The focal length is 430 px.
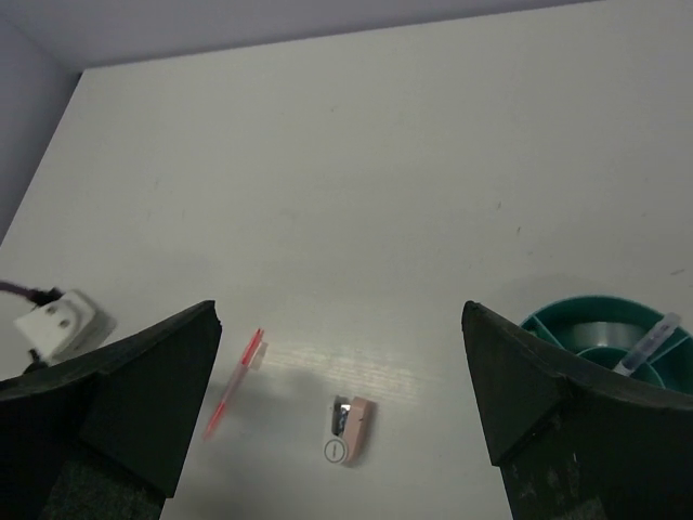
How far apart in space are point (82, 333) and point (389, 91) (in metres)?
0.542

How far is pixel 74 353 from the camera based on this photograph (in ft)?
1.921

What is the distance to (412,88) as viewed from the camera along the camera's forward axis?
0.573 metres

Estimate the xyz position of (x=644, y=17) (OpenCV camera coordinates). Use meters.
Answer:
(0.347, -0.287, 0.505)

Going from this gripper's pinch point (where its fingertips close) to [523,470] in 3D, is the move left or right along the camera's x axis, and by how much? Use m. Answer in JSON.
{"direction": "right", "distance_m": 0.044}

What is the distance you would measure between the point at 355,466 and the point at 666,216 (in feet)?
1.305

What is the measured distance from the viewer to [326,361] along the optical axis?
471 mm

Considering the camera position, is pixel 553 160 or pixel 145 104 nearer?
pixel 553 160

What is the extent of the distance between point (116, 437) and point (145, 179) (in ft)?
2.191

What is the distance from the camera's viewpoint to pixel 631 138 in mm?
458

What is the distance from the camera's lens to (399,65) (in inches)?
23.42

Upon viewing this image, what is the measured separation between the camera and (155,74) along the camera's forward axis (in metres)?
0.764

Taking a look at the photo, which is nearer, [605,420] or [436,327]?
[605,420]

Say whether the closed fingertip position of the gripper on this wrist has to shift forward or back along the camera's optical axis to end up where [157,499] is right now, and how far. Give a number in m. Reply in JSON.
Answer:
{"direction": "back", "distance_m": 0.045}

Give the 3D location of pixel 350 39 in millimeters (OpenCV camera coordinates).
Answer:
(-9, -331, 643)

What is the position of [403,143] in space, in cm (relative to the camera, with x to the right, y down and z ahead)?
(6.1, -14.5, 54.5)

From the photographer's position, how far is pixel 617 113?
0.472 m

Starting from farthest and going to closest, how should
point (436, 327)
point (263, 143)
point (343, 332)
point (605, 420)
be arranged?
point (263, 143)
point (343, 332)
point (436, 327)
point (605, 420)

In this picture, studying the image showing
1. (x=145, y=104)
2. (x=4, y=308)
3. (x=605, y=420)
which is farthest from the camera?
(x=145, y=104)

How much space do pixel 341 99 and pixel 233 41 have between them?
0.267 meters

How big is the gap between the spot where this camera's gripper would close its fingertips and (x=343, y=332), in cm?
33.4

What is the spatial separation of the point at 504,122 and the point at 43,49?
886 mm

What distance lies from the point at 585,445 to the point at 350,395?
39.9 centimetres

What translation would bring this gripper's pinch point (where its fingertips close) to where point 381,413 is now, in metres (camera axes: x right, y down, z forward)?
(0.032, 0.141, 0.284)

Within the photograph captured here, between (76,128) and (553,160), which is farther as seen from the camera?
(76,128)

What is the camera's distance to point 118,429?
87 mm

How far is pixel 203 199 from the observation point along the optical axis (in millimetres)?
615
